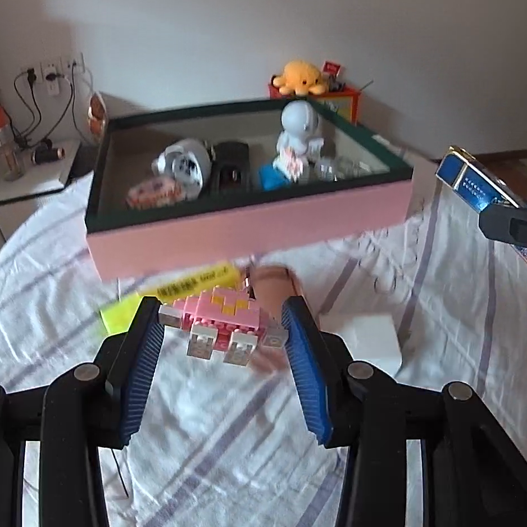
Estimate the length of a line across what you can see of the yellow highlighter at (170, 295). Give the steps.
Actual size ≈ 10.3 cm
Opposite edges: (103, 322), (238, 269)
Size in the image = √((238 - 103)² + (322 - 269)²) = 145 px
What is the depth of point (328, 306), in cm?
23.1
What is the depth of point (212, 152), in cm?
40.8
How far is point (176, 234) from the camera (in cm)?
25.5
